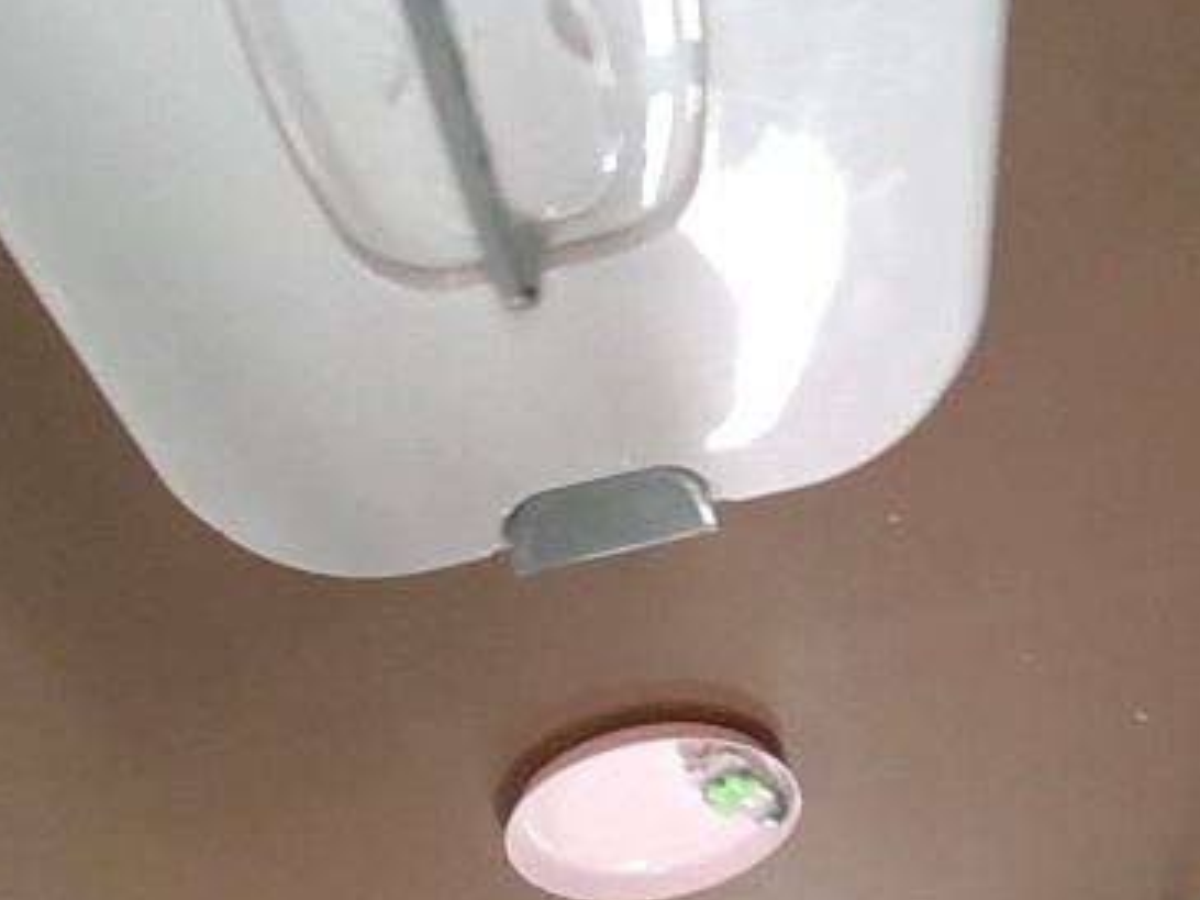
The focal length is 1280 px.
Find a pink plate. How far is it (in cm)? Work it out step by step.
Pixel: (651, 812)
Edges: (505, 842), (796, 784)
Apparent span = √((796 - 505)² + (842 - 784)²) = 297 px
True span ≈ 18.3 cm
Distance from the camera = focal length · true span / apparent span = 1280 · 18.3 / 297 = 78.9 cm
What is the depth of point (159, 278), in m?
0.30
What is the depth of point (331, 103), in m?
0.28
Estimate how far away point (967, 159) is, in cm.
32.2
